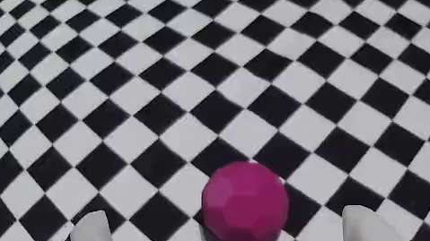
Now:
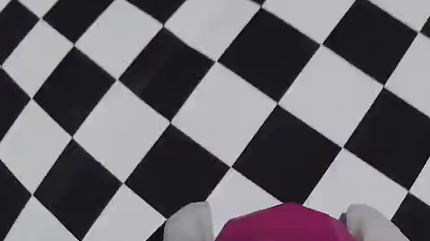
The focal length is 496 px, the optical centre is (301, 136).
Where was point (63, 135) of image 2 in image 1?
[152, 136]
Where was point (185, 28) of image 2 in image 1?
[228, 90]
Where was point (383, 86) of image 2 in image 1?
[336, 125]
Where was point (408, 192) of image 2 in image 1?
[348, 176]
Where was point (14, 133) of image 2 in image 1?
[117, 133]
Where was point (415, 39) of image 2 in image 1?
[356, 103]
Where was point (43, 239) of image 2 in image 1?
[132, 189]
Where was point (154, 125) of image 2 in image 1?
[209, 136]
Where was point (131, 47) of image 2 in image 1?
[196, 96]
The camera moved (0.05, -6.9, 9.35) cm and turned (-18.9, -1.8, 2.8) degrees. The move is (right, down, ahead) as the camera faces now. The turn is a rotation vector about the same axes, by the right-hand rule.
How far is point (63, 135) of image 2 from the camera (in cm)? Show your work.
In image 1: (152, 136)
Lens distortion: too large to triangulate
Estimated depth ≈ 12.1 cm
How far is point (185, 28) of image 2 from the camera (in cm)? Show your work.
In image 1: (228, 90)
Lens distortion: too large to triangulate
Estimated depth ≈ 13.1 cm
